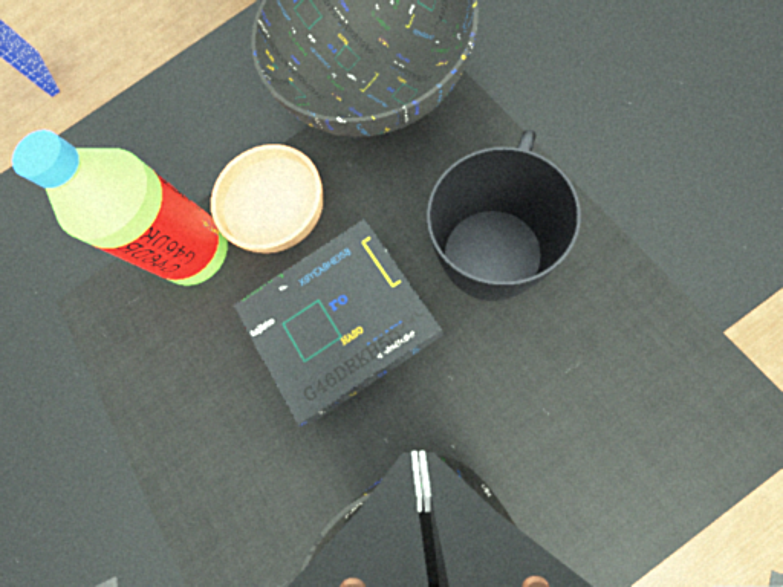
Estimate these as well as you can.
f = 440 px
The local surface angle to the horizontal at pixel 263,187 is 0°.
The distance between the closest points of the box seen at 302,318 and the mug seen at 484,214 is 27 millimeters.
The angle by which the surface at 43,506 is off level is 0°.
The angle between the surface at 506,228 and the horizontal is 0°.
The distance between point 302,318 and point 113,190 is 149 millimeters.
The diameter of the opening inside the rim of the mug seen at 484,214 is 93 millimeters.
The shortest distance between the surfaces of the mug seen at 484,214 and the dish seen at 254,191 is 108 millimeters.
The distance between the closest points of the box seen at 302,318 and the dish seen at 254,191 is 27 millimeters.
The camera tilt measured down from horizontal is 73°.
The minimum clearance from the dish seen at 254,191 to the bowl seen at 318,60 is 28 millimeters.
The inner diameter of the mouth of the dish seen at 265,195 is 92 millimeters.
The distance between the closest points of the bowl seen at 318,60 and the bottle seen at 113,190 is 105 millimeters.
